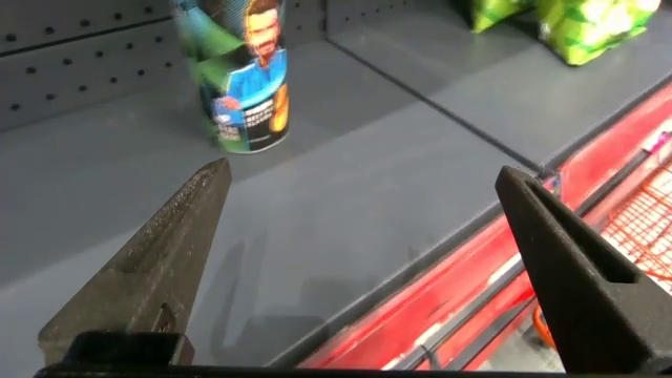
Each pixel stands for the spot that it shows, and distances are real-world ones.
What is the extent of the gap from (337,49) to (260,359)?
32.6 cm

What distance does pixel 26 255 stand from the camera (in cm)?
20.4

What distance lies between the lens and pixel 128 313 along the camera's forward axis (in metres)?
0.069

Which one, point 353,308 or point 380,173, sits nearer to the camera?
point 353,308

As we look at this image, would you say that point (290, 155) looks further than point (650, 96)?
No

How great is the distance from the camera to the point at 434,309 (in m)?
0.201

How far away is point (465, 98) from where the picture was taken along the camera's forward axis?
0.332m

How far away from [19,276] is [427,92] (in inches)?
13.33

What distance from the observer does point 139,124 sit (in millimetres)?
289

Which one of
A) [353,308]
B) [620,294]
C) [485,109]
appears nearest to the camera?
[620,294]

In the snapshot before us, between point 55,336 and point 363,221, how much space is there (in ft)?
0.570

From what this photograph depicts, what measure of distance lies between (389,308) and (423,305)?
25 millimetres

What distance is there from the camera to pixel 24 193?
23.7cm

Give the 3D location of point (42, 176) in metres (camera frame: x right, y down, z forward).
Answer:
(-0.213, -0.013, 0.248)

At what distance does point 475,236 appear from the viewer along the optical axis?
8.59 inches

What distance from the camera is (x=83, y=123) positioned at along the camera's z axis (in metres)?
0.289

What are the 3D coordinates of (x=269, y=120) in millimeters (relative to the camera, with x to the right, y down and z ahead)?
(-49, -57, 260)

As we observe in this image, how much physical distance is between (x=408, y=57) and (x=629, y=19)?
233 mm

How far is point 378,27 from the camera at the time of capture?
42.1cm

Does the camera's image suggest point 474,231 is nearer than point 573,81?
Yes

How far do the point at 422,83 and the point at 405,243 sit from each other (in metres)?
0.201

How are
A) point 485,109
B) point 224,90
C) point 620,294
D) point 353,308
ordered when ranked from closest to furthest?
point 620,294
point 353,308
point 224,90
point 485,109

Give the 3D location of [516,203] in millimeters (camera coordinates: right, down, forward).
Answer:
(59, 3, 112)
